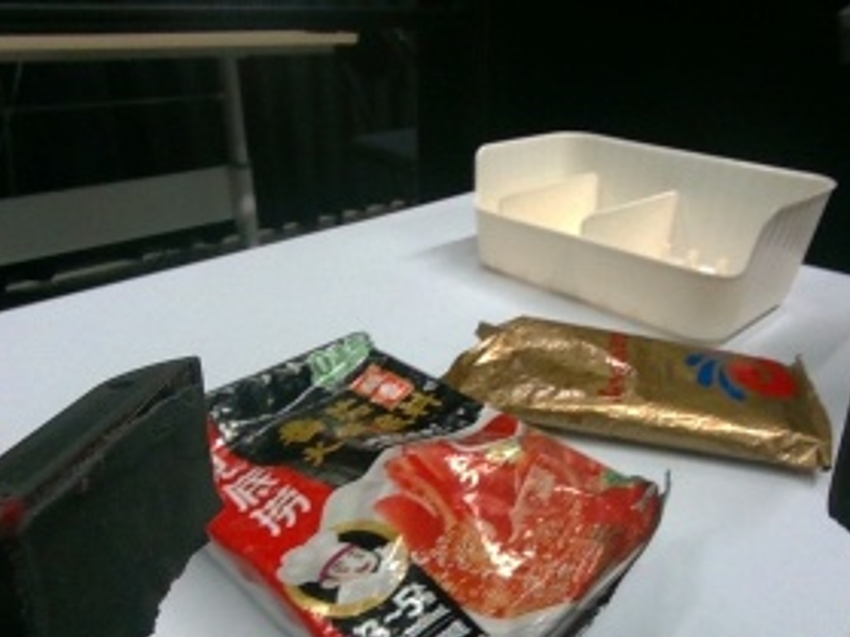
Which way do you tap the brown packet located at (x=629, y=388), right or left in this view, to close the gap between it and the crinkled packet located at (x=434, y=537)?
left
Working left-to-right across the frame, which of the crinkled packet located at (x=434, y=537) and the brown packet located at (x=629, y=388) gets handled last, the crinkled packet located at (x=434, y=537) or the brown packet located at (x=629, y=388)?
the brown packet
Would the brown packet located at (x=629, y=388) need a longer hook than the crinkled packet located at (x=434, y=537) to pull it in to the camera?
yes
